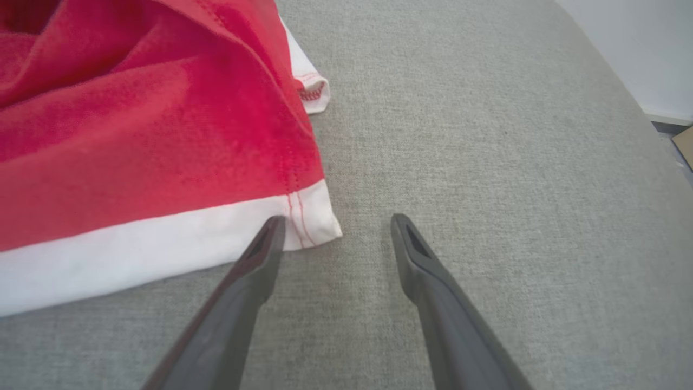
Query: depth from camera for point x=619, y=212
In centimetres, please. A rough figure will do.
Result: In this image, the depth of point x=619, y=212 is roughly 15 cm.
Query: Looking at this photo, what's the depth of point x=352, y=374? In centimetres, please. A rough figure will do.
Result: The depth of point x=352, y=374 is 10 cm.
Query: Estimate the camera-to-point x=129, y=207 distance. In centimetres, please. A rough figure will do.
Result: Point x=129, y=207 sits 10 cm from the camera.
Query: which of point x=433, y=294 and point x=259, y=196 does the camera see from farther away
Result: Comparing point x=259, y=196 and point x=433, y=294, the more distant object is point x=259, y=196.
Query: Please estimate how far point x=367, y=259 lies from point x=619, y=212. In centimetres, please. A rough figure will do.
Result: The Euclidean distance from point x=367, y=259 to point x=619, y=212 measures 16 cm.
